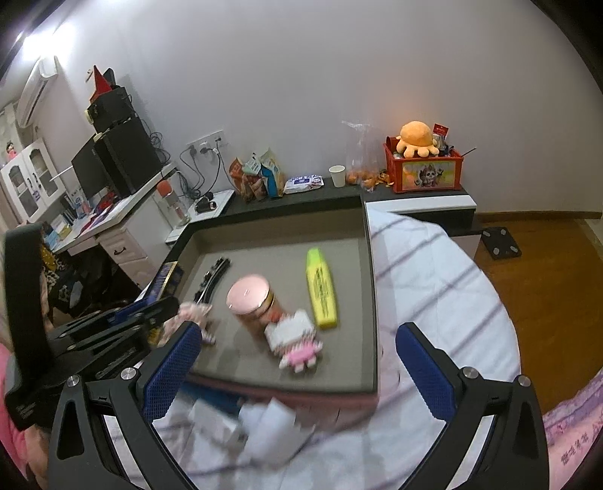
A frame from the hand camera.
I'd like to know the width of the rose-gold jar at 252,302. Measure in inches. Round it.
2 in.
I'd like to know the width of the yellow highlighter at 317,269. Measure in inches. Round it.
1 in.
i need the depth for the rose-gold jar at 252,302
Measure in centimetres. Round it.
21 cm.
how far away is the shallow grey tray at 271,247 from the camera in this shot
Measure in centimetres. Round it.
35 cm.
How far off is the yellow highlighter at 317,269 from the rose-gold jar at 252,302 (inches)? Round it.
4 in.
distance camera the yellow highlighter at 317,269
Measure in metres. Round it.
0.27 m.
